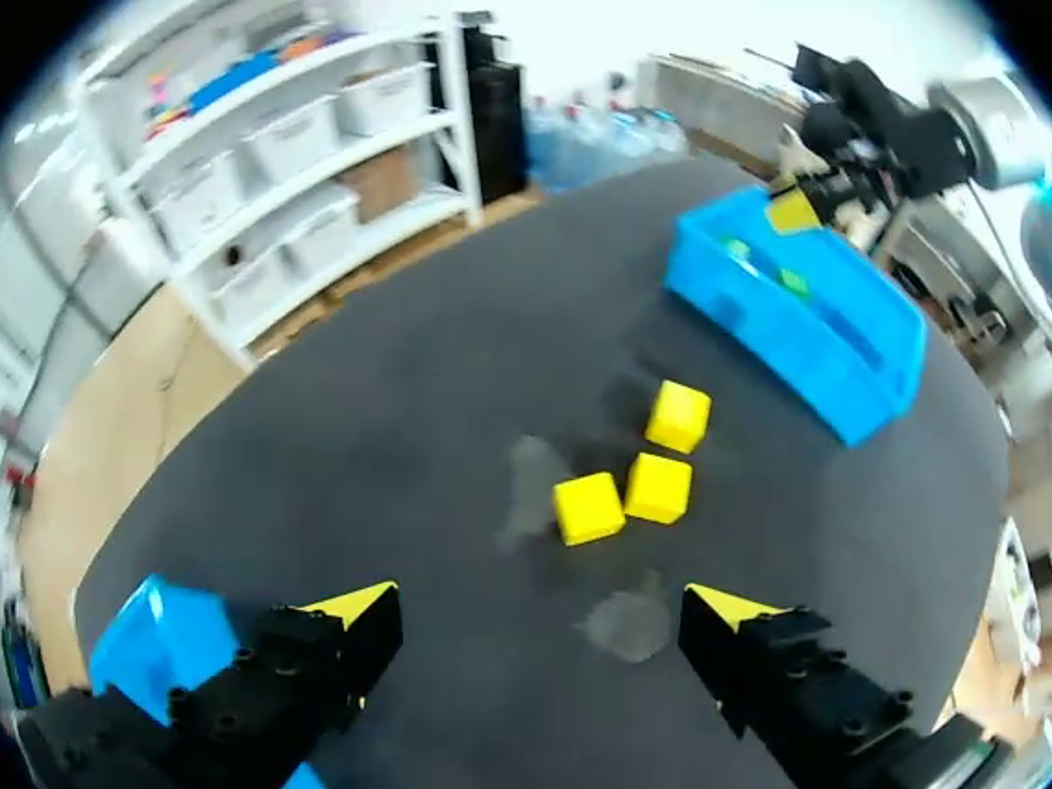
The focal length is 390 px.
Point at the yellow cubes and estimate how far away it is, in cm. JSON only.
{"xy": [590, 509], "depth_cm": 20.5}
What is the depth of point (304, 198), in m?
1.007
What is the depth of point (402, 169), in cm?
114.2
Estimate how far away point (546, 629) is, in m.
0.207
